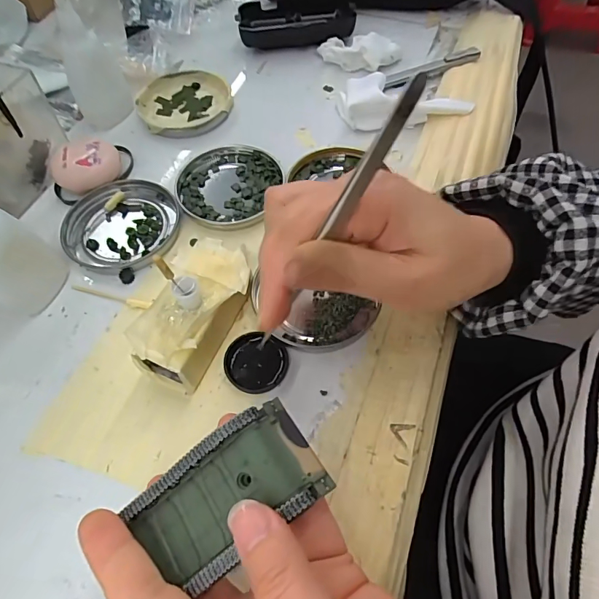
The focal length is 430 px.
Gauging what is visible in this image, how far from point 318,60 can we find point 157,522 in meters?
0.402

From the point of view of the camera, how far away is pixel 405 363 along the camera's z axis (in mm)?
248

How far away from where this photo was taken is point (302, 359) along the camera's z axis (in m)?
0.248

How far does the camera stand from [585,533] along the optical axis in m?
0.168

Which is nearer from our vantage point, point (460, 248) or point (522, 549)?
point (460, 248)

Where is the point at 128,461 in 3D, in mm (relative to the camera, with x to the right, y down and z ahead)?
(-89, 85, 223)

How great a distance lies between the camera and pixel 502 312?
0.233 metres

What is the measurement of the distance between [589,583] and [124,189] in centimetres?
34.3

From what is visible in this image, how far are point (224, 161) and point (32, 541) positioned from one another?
271 mm

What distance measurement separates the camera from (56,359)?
25.4cm

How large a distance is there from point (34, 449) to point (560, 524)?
0.262m

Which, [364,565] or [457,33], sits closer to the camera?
[364,565]

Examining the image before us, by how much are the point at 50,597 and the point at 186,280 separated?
0.158 meters

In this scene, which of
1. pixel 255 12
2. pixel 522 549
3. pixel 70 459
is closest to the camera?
pixel 70 459

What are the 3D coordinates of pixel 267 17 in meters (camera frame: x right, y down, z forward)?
(-0.032, -0.281, 0.424)

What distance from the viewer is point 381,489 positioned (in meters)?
0.214

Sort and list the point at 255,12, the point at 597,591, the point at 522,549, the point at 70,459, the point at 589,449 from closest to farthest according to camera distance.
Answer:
1. the point at 597,591
2. the point at 589,449
3. the point at 70,459
4. the point at 522,549
5. the point at 255,12

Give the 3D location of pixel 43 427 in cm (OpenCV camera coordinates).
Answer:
(-14.1, 7.1, 23.5)

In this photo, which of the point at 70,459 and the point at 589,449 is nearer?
the point at 589,449

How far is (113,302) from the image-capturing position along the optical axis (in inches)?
10.79

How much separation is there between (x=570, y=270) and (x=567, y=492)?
0.331 feet

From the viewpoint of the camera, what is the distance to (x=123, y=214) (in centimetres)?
31.3

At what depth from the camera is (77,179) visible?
12.23 inches
